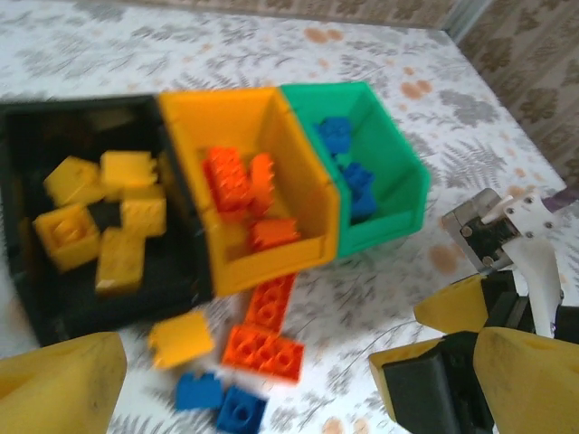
Q1. Which side of the image, right or left, is nearer to the yellow brick located at (121, 258)?
A1. left

Q2. If the centre marker had to be moved to sit on the blue lego located at (202, 392), should the marker go right or left?
A2. left

